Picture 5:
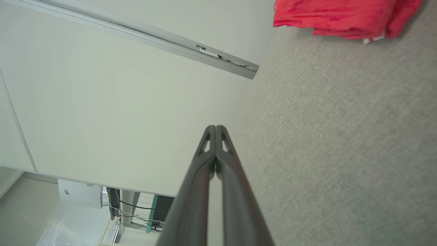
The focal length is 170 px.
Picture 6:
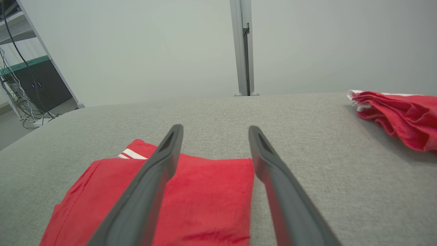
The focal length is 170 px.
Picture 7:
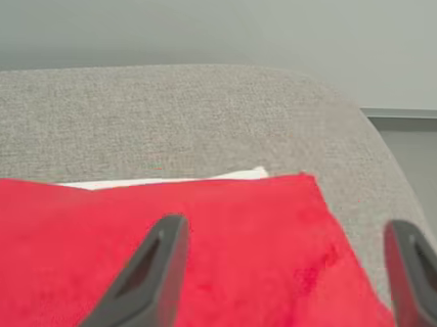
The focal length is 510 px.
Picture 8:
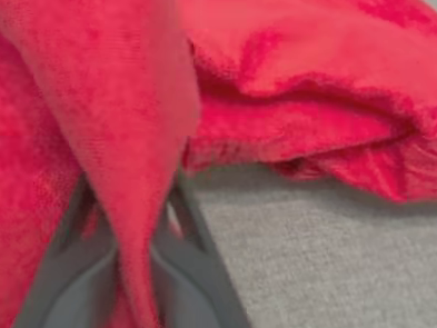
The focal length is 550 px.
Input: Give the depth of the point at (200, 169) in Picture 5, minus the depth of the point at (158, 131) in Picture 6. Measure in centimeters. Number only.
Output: -24.2
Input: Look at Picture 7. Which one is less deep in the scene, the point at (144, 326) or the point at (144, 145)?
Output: point at (144, 326)
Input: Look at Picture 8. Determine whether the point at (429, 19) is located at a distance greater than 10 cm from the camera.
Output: Yes.
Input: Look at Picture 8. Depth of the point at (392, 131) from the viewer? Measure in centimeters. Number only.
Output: 19.9
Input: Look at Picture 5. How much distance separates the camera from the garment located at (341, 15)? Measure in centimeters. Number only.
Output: 14.1
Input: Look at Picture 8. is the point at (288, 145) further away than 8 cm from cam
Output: Yes.
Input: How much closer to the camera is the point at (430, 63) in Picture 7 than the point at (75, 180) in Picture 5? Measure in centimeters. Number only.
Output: 33.2
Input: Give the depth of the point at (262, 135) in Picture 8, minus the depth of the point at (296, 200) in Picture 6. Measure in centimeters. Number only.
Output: 12.2
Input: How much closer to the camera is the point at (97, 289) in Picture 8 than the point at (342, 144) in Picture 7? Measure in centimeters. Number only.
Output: 24.7
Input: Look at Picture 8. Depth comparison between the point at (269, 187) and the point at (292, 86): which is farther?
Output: point at (269, 187)
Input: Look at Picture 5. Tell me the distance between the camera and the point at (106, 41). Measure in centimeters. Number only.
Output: 60.8
